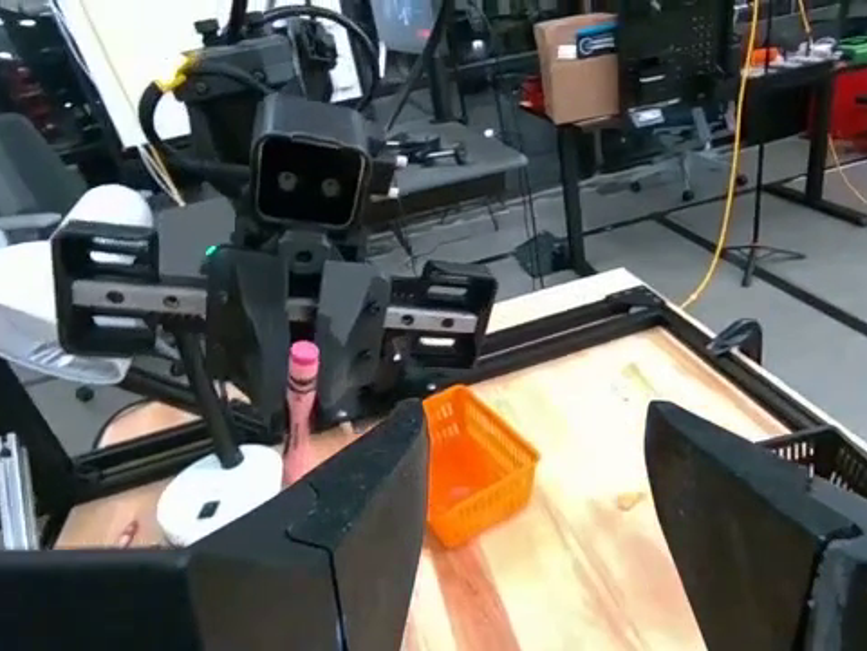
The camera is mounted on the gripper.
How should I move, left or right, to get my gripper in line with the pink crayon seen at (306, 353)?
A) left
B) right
A) left
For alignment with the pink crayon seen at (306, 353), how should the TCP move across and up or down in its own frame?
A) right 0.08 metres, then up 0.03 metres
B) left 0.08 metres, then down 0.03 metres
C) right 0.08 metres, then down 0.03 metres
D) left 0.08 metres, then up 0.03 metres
B) left 0.08 metres, then down 0.03 metres
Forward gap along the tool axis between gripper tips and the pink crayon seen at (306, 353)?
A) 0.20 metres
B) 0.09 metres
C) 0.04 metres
B) 0.09 metres
